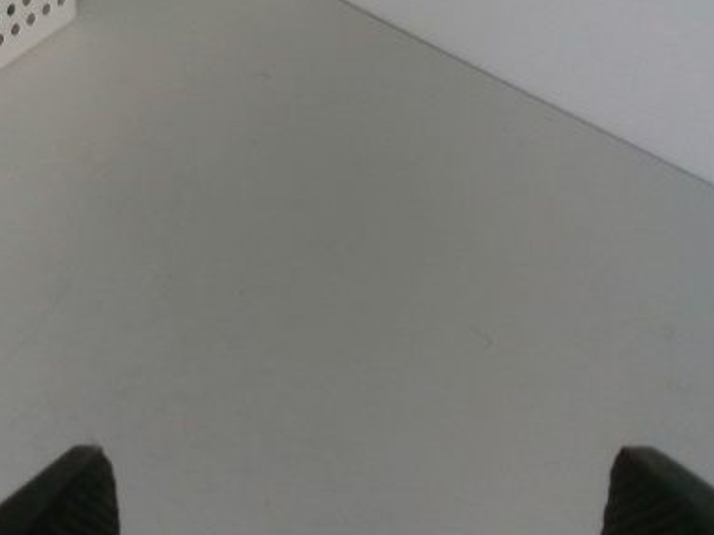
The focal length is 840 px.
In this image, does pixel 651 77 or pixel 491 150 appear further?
pixel 491 150

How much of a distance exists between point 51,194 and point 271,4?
0.882 feet

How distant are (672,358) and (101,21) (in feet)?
1.612

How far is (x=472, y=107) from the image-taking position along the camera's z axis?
641 mm

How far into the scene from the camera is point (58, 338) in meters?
0.473

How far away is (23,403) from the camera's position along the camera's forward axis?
0.442 m

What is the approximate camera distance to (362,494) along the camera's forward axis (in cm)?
42.8

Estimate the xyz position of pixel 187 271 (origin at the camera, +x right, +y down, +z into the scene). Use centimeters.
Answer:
(-10.4, 0.2, 51.3)

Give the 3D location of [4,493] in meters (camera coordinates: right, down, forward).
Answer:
(-0.173, 0.111, 0.407)

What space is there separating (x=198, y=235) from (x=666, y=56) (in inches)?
12.66

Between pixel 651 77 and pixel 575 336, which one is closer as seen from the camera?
pixel 575 336

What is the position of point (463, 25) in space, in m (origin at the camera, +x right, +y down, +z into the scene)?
(0.079, -0.182, 0.641)

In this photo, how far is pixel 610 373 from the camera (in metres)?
0.490

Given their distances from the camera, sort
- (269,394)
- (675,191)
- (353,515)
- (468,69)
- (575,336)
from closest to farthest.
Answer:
(353,515)
(269,394)
(575,336)
(675,191)
(468,69)

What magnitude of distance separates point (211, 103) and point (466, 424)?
1.008 feet

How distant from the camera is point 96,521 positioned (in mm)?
104

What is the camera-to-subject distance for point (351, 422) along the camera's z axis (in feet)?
1.494

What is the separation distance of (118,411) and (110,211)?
0.149 metres

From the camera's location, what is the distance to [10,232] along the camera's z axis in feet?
1.702

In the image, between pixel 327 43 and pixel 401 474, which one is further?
pixel 327 43

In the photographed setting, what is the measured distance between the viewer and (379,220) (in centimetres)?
55.5

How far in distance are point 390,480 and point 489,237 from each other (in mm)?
189

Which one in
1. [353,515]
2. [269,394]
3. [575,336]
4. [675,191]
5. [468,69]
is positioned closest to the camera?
[353,515]
